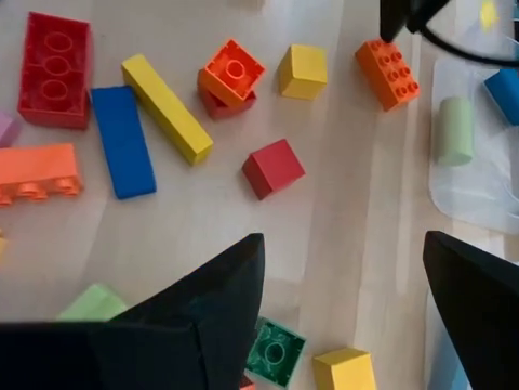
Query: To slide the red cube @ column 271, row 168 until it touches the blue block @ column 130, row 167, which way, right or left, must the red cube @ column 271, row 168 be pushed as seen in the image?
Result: Left
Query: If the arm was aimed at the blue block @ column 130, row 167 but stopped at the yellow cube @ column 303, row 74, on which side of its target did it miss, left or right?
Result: Right
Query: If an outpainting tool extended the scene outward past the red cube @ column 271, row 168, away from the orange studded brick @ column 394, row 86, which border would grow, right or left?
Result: Left
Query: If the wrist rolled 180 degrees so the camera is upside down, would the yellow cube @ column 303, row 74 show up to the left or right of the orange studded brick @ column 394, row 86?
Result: Right
